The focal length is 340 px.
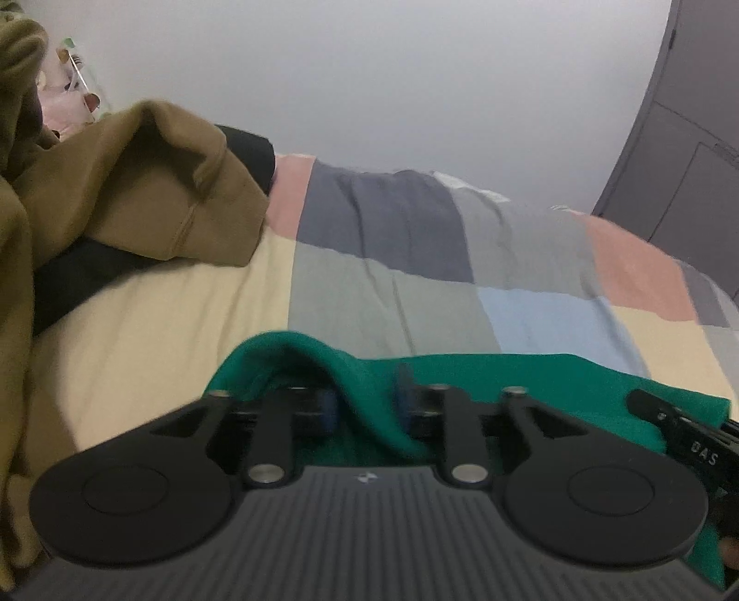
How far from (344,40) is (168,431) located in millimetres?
1294

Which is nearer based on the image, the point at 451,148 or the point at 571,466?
the point at 571,466

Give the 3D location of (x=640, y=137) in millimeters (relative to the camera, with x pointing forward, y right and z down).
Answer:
(1101, 1206, -718)

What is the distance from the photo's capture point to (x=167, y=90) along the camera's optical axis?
100.7 centimetres

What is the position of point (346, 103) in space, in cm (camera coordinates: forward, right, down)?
(113.9, -10.2, -70.3)

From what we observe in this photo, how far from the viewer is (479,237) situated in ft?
1.074

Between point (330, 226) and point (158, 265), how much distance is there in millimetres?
151

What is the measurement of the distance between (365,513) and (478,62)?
1386 mm

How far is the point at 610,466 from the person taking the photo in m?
0.054

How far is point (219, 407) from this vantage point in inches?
3.41

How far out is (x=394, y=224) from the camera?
317 millimetres

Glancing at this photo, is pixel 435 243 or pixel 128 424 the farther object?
pixel 435 243

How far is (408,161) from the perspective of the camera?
1.308m

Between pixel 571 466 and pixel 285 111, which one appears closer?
pixel 571 466

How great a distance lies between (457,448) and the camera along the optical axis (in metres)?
0.070

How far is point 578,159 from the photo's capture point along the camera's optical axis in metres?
1.290

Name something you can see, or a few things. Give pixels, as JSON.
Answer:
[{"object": "green garment", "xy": [531, 384]}]

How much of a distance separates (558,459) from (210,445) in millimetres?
77
